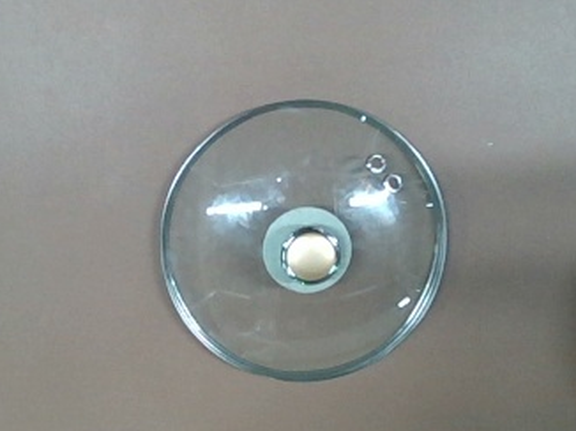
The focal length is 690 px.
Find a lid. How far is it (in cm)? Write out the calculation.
Pixel: (304, 223)
Opposite edges: (161, 241), (446, 241)
Size in the image = 446 - 161 = 285 px
Actual size ≈ 24.0 cm
Depth = focal length · actual size / size in the image = 690 · 24.0 / 285 = 58.1 cm
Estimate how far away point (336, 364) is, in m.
0.596
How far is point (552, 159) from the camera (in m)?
0.565
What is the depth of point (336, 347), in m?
0.594
